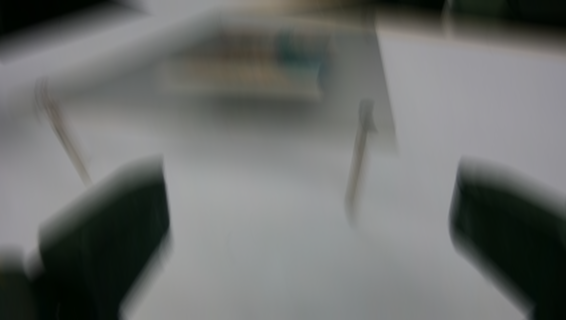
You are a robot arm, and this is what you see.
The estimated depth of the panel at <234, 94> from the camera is 0.19 m.
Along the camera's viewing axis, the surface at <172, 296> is 0.16 m out.
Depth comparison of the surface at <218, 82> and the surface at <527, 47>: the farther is the surface at <527, 47>.
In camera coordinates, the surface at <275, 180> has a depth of 0.22 m.
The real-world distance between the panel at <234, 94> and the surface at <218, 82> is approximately 0.03 m.
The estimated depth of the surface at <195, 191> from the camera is 0.22 m.
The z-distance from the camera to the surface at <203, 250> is 0.18 m.
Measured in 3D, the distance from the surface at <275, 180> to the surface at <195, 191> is 0.06 m.
